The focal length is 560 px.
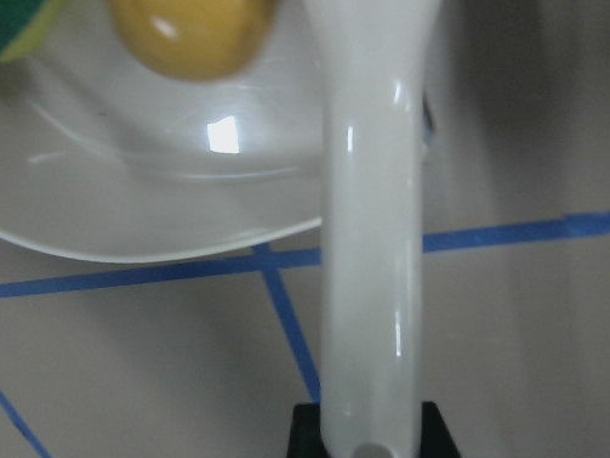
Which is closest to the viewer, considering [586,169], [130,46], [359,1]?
[359,1]

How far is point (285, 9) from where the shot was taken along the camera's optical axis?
202mm

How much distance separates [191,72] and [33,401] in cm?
30.3

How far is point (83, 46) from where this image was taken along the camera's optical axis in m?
0.234

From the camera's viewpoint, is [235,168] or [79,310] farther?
[79,310]

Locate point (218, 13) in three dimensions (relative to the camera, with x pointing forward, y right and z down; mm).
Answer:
(175, -27, -67)

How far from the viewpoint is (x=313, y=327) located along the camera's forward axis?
0.956 feet

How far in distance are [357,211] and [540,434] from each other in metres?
0.239

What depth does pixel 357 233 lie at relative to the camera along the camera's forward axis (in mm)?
122

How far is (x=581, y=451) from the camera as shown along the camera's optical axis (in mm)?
297

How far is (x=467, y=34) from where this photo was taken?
19.8 cm

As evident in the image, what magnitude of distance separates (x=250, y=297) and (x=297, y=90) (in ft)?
0.386

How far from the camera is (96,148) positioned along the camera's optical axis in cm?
25.1

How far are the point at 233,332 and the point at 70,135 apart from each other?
13.0 cm

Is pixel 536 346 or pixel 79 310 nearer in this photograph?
pixel 536 346

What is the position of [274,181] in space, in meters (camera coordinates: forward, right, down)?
(0.231, -0.012, -0.019)

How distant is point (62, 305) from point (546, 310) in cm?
26.3

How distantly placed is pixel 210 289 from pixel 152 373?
86mm

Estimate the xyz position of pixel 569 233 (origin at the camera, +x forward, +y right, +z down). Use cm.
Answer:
(23.0, 11.1, 0.2)

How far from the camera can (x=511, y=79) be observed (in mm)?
202

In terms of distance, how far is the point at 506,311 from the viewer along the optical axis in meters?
0.259

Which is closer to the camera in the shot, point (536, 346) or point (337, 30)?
point (337, 30)

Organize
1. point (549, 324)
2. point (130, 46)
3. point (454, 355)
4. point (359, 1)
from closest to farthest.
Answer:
point (359, 1)
point (130, 46)
point (549, 324)
point (454, 355)
